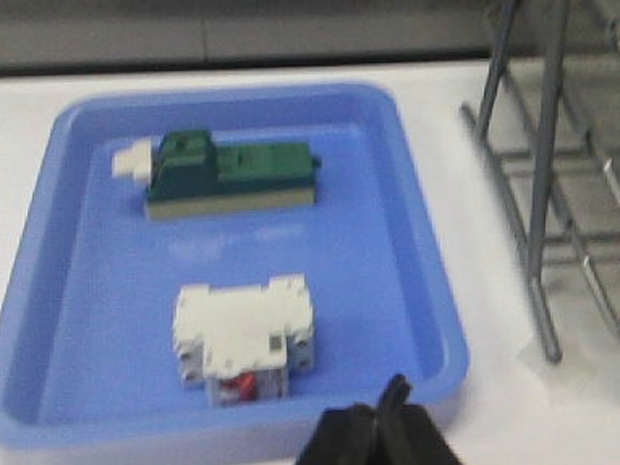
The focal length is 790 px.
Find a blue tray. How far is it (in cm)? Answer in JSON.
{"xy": [81, 368], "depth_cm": 46.0}
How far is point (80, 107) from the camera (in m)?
0.60
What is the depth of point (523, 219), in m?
0.55
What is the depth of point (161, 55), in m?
0.70
